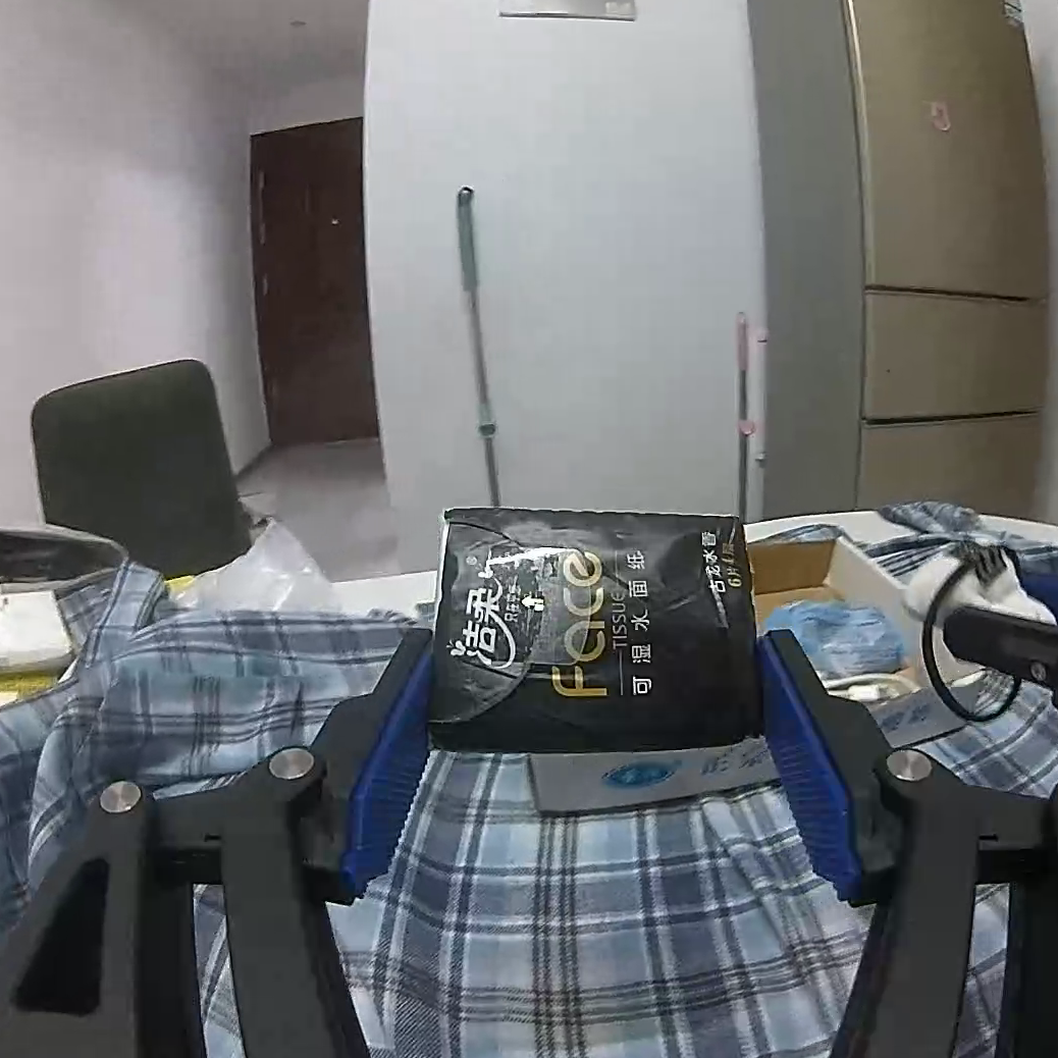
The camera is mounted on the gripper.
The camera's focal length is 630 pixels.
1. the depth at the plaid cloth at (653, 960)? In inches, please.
About 7.1in
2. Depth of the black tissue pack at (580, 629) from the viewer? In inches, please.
About 4.4in
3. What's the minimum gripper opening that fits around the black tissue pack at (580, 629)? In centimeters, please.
About 6.0cm
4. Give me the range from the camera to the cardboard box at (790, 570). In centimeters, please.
About 44.5cm
